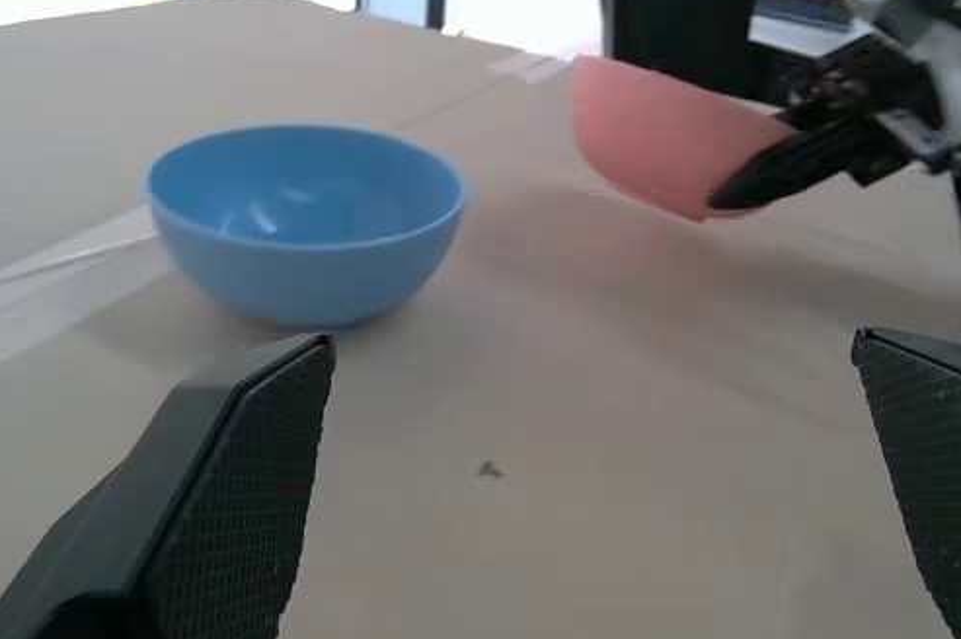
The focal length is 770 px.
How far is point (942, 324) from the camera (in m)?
0.394
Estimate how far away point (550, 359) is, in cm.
32.5
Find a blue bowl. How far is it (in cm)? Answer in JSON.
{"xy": [305, 221], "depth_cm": 37.1}
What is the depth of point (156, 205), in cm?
29.3
